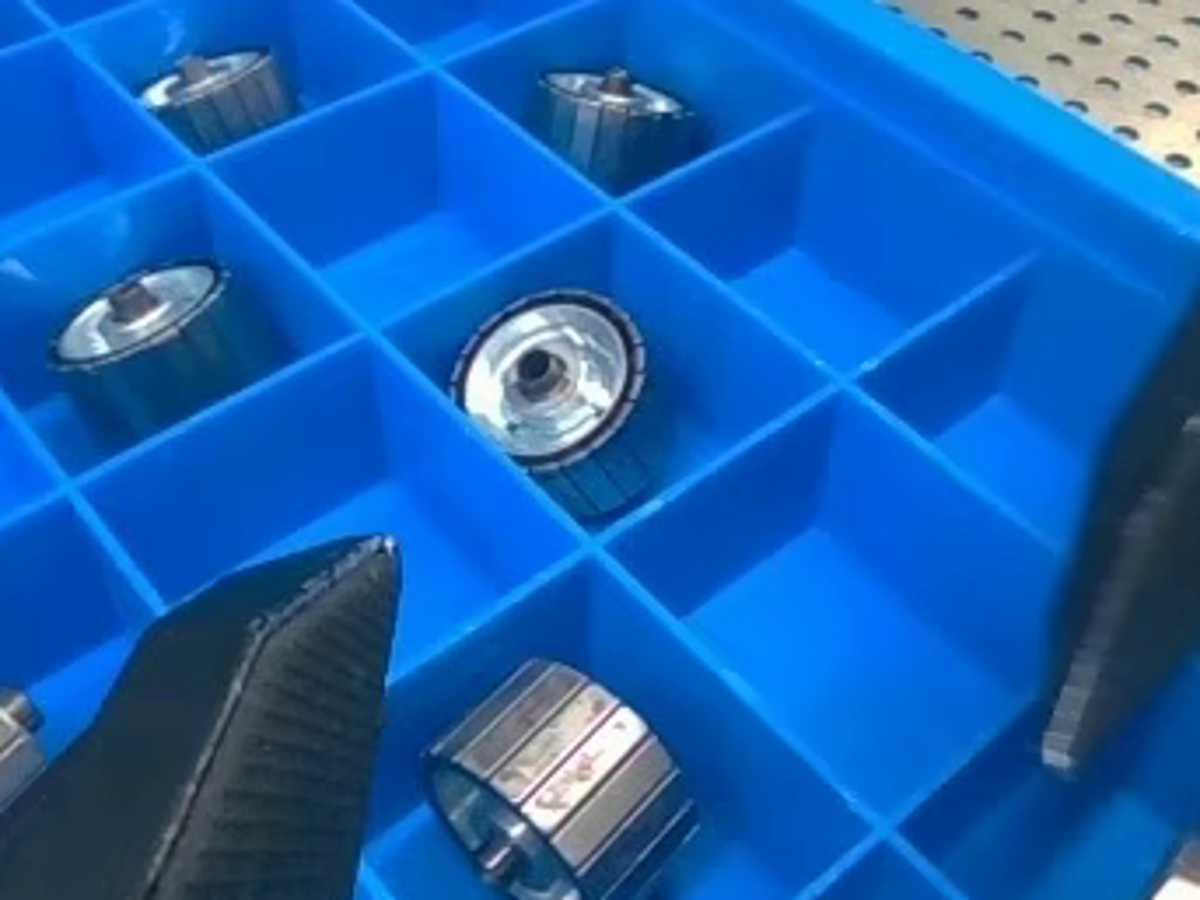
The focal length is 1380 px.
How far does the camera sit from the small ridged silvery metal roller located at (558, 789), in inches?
7.3 in, roughly.
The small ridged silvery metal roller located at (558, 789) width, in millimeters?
I'd estimate 35 mm.
